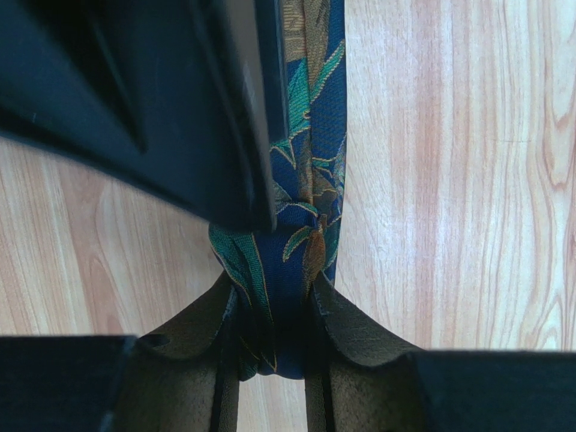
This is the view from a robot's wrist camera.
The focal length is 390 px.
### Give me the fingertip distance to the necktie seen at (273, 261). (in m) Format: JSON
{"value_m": 0.039}

